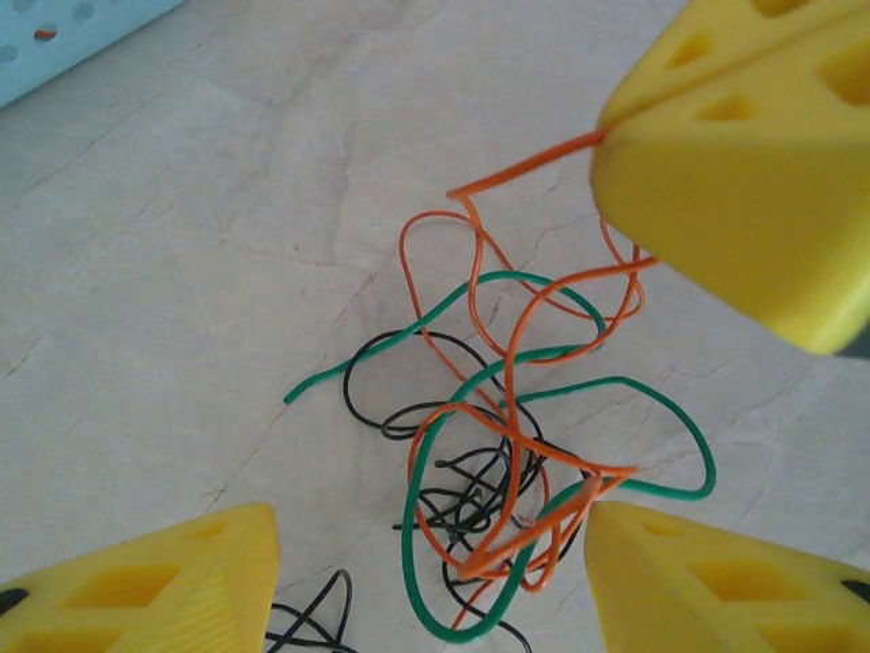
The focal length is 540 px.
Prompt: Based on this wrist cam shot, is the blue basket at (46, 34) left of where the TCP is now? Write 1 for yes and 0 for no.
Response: 1

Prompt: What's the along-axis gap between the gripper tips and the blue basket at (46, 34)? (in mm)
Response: 135 mm

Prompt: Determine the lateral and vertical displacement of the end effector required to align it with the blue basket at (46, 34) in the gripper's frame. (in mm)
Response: left 128 mm and up 83 mm

